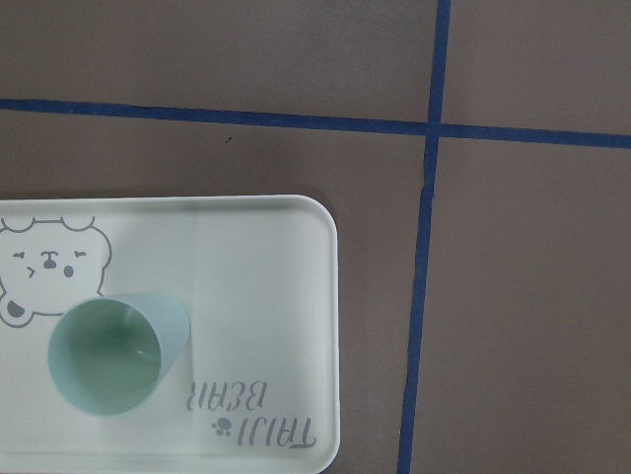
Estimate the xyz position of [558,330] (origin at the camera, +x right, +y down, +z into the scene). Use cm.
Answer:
(18.9, 7.4, 35.6)

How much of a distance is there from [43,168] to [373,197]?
0.874 ft

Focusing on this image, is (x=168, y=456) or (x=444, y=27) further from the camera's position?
(x=168, y=456)

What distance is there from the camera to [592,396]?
0.358 metres

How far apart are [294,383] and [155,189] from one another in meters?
0.191

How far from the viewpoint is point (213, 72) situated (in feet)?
1.177

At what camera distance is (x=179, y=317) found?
35.9cm

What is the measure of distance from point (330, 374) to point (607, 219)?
0.809 ft

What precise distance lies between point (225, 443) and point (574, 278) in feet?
1.006

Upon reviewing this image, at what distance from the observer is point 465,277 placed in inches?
14.07

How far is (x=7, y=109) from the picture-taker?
1.205 ft

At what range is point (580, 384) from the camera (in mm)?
358

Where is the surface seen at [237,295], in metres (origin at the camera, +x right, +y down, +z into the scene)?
(-0.064, 0.048, 0.364)

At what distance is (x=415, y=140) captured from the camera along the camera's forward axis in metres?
0.354

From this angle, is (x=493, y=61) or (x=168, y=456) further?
(x=168, y=456)

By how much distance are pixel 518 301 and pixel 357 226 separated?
13.9 cm

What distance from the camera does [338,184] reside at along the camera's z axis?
1.175 feet

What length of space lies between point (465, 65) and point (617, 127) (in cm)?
12.5

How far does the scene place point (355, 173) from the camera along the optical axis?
14.07 inches

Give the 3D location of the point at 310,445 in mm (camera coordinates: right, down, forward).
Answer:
(-5, 169, 366)
